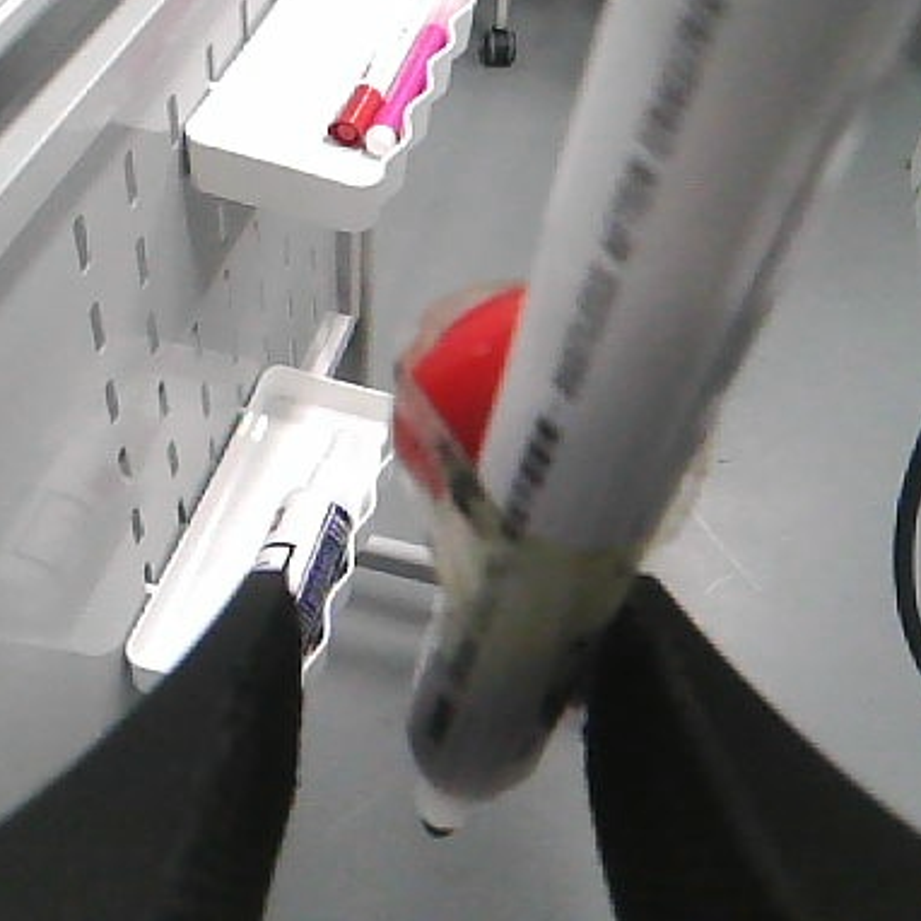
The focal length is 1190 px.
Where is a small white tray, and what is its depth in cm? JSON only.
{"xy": [264, 150], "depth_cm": 49.0}
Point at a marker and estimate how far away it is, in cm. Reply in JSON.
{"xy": [365, 102], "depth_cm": 52.8}
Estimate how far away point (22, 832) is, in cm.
7.0
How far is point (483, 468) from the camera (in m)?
0.09
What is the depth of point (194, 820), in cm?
8.3
